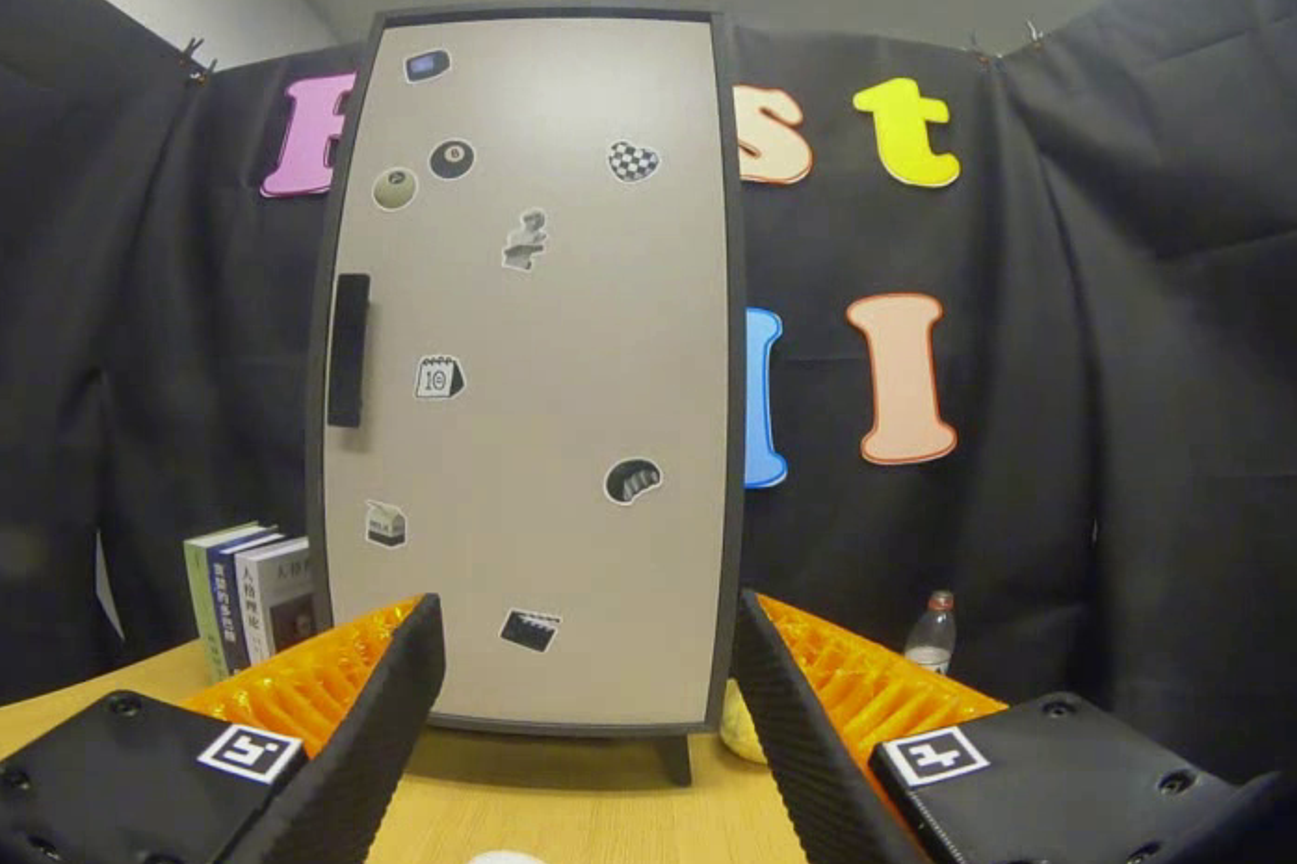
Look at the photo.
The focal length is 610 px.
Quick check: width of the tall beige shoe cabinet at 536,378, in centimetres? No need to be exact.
37 cm or so.
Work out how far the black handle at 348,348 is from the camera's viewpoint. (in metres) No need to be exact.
About 0.49 m from the camera.
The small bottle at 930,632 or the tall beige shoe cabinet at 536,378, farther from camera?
That would be the small bottle.
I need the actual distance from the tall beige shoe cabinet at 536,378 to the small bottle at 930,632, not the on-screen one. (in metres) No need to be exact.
Just about 0.58 m.
